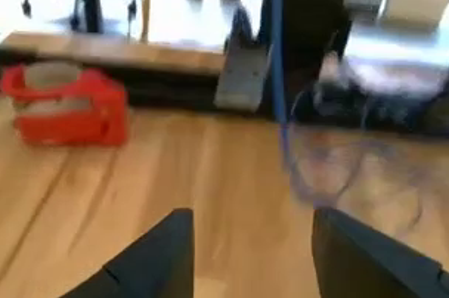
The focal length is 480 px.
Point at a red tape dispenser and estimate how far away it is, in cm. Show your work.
Pixel: (68, 99)
Endpoints: (13, 102), (125, 104)
Span in pixels = √((125 - 13)² + (104 - 102)²) = 112 px
Physical span ≈ 10.7 cm
Distance from the camera = focal length · physical span / span in pixels = 480 · 10.7 / 112 = 45.9 cm
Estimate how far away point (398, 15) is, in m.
2.982
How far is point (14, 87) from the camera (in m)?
0.473
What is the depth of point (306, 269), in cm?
37.1
